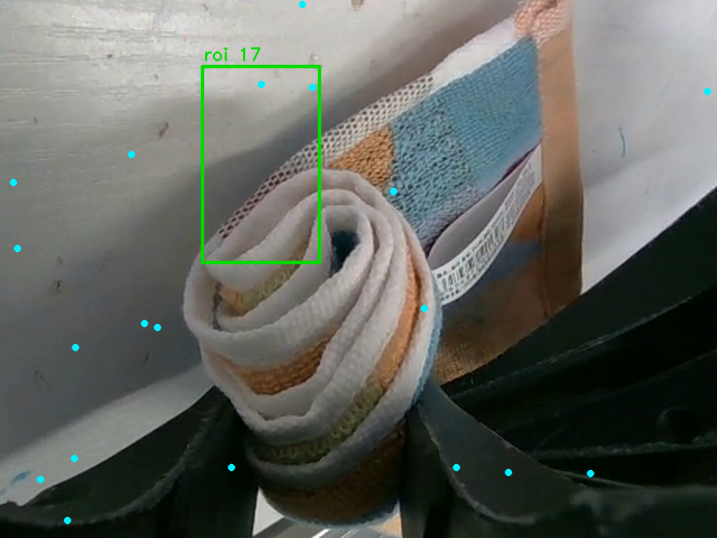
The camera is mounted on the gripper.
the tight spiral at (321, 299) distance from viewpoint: 10.5 centimeters
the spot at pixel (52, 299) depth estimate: 11.6 centimeters
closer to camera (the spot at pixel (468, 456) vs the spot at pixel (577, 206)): the spot at pixel (468, 456)
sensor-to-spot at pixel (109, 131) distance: 10.6 centimeters
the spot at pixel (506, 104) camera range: 15.6 centimeters
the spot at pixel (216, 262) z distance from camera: 11.3 centimeters
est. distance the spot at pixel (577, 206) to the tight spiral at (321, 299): 12.8 centimeters
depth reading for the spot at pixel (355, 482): 11.3 centimeters
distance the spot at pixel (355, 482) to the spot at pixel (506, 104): 10.1 centimeters
